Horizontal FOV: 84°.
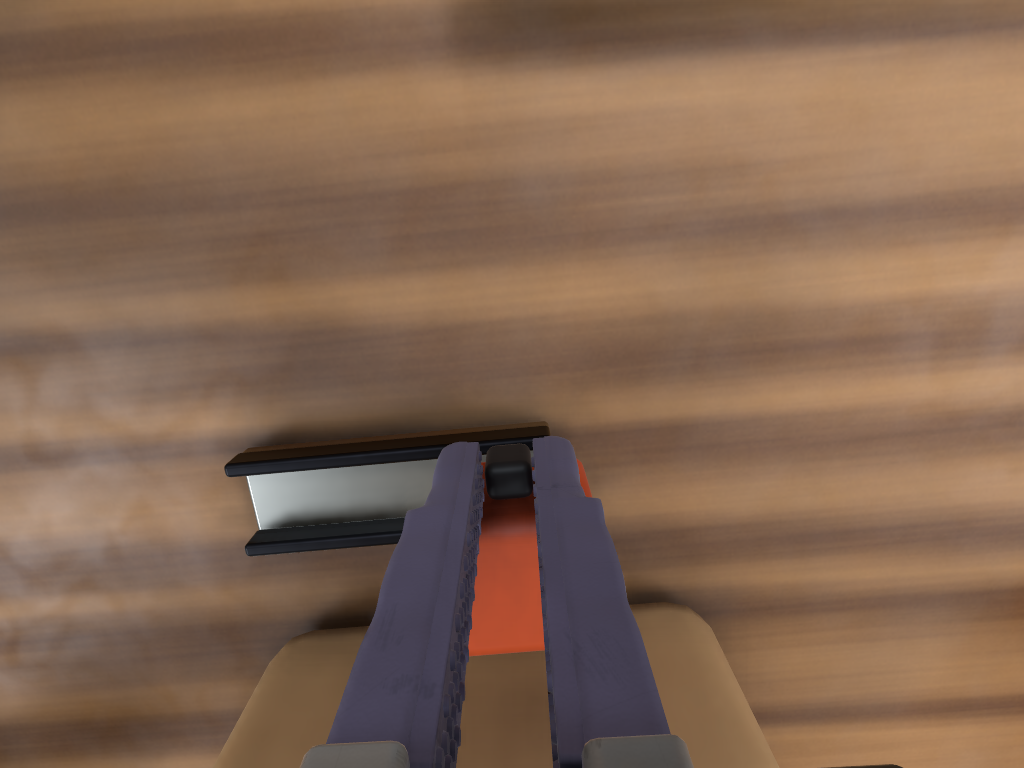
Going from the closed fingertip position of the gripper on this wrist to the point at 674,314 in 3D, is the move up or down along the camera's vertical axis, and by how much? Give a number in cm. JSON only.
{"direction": "up", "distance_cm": 5.2}

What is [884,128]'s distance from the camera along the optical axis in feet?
0.69

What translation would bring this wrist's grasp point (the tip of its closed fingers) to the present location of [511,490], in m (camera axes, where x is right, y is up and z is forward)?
(0.001, -0.007, 0.001)

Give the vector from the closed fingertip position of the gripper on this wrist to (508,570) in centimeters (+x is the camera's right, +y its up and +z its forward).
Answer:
(0.0, -2.9, -0.5)

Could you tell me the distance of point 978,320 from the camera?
0.759 ft

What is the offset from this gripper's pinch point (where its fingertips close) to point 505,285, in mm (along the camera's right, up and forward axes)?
(-1, 63, 61)

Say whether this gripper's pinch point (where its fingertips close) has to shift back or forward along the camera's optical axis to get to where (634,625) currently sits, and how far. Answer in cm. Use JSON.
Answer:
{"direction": "back", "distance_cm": 7.8}

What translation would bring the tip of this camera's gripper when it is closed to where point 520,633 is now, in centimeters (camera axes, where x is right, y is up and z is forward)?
(0.4, -4.9, 0.0)

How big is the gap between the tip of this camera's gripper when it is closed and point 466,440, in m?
0.06

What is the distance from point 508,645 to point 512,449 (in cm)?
5.7

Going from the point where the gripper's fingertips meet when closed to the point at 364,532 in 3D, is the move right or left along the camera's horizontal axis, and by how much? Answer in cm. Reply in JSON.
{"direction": "left", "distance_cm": 6.0}

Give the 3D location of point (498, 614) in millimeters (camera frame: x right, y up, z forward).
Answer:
(-4, -66, 165)

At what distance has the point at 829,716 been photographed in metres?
0.29

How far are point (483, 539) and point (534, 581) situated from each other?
0.02 meters

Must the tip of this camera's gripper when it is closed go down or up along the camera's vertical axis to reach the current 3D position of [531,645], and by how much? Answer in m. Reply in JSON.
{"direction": "down", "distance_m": 0.053}

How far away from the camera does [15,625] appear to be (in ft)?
0.89

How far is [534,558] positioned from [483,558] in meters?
0.01

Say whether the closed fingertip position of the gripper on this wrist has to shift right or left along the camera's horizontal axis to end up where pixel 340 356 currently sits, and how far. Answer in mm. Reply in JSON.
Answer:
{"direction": "left", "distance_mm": 69}

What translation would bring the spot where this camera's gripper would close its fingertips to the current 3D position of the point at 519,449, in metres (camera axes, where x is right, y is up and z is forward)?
(0.004, 0.004, 0.009)

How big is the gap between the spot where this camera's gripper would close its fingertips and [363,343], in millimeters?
98
